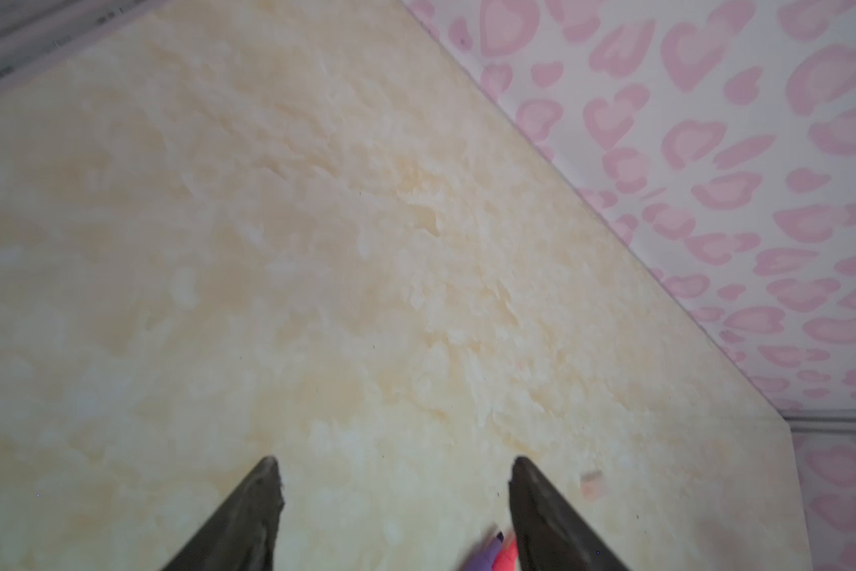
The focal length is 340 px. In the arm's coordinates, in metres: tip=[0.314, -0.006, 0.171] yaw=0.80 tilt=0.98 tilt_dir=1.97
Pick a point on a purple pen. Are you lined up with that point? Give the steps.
Purple pen: pixel (482, 565)
Where the gripper would land if lowered straight down: (263, 456)
Gap right in the picture ≈ 0.167 m
Gap up in the picture ≈ -0.075 m
Picture right, in the arm's axes = (cos(yaw), sin(yaw)) = (cos(0.80), sin(0.80)) = (0.697, 0.717)
Picture up, in the arm's axes = (-sin(yaw), cos(yaw)) = (-0.717, 0.697)
Move = gap right × picture right + gap up × picture up = 0.167 × (0.697, 0.717) + (-0.075) × (-0.717, 0.697) = (0.170, 0.067) m
New position = tip + move = (0.314, -0.006) + (0.170, 0.067) = (0.484, 0.061) m
Distance to move = √(0.170² + 0.067²) = 0.183 m
Lined up (within 0.02 m)? 0.183 ≥ 0.02, so no
